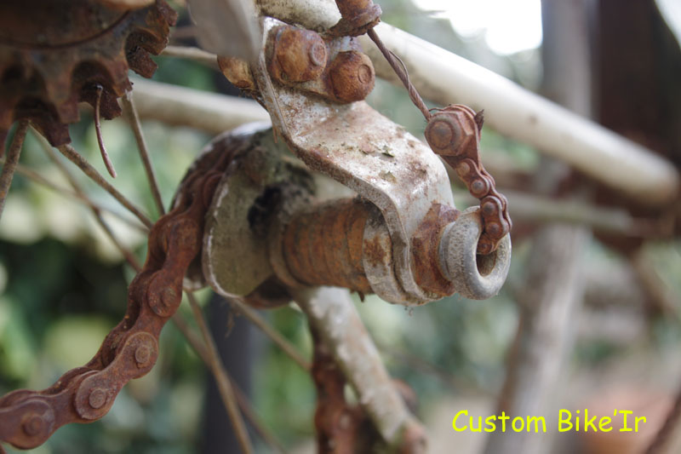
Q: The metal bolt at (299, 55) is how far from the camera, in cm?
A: 20.8 centimeters
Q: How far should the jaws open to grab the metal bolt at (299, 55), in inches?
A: 0.5 inches
